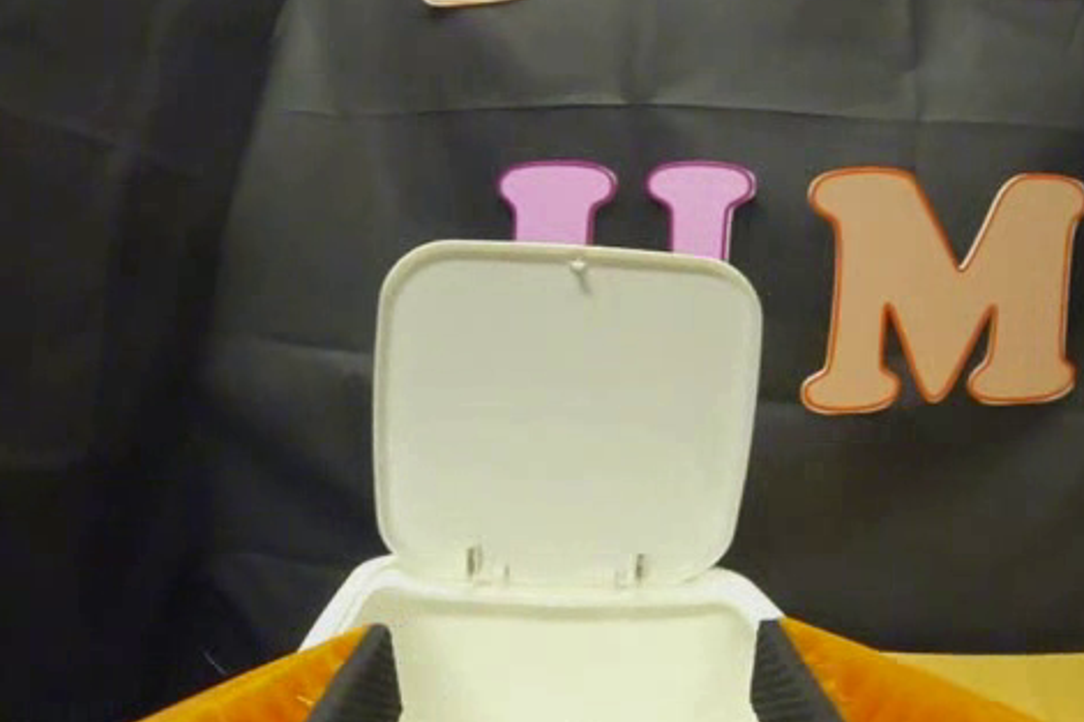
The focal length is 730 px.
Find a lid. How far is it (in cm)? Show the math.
Location: (568, 354)
Edges: (375, 409), (753, 420)
Span in the image = √((753 - 375)² + (420 - 409)²) = 378 px
Real span ≈ 18.5 cm
Depth = focal length · real span / span in the image = 730 · 18.5 / 378 = 35.7 cm
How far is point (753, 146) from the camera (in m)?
0.808
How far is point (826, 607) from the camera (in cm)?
74.5
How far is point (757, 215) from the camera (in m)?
0.800
